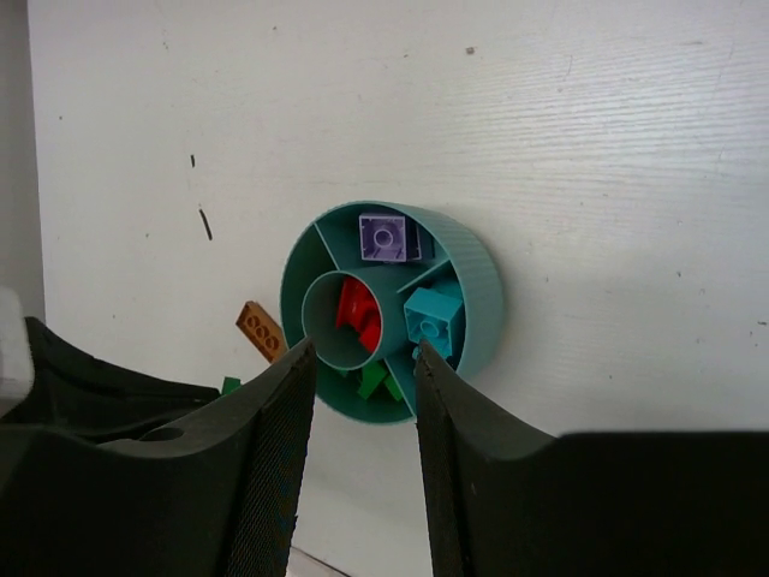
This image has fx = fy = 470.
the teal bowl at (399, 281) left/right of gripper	Right
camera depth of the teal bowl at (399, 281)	12 inches
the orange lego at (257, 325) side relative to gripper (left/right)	Left
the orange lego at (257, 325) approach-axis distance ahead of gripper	8 inches
